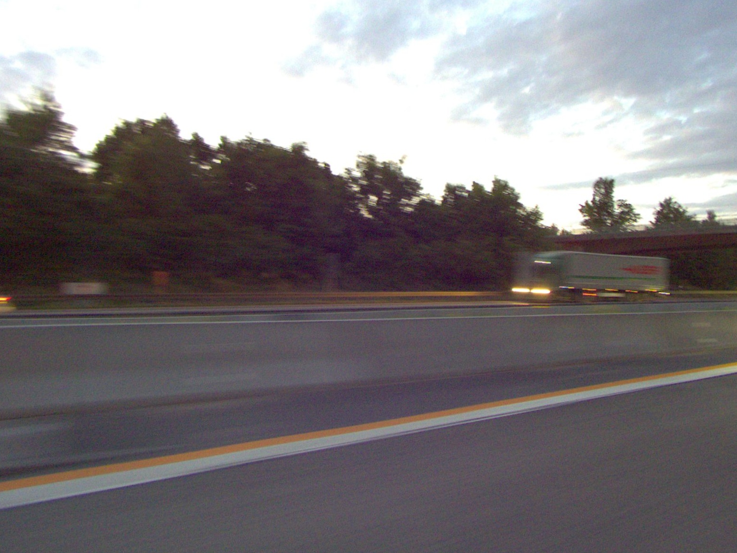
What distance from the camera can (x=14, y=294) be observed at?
18.5m

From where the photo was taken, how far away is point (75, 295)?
28741mm

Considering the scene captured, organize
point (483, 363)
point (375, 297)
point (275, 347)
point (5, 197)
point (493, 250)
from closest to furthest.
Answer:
point (275, 347)
point (483, 363)
point (5, 197)
point (375, 297)
point (493, 250)

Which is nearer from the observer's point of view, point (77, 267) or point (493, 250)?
point (77, 267)

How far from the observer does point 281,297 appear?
1208 inches

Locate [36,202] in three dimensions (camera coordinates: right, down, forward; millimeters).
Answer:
(-19648, -4233, 27515)

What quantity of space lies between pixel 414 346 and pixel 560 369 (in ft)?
9.00

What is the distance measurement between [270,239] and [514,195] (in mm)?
32519

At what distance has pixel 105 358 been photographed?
484 centimetres

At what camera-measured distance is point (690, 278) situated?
66.0 metres

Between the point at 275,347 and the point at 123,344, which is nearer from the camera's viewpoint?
the point at 123,344

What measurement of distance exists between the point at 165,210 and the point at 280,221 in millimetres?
8976

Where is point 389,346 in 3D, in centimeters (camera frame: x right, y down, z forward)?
(29, 94, 653)

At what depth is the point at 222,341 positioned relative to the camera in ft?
18.0

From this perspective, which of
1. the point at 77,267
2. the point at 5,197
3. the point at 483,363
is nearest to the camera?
the point at 483,363

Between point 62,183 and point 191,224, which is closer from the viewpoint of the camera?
point 62,183

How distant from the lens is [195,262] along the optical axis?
3327cm

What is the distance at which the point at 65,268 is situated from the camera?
2965 centimetres

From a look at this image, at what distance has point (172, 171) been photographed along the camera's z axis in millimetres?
32521

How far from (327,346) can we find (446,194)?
49379 mm

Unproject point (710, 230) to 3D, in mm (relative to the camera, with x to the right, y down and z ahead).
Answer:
(37154, -4844, 51127)

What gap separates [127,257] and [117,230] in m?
2.30

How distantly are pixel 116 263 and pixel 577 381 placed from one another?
3165cm
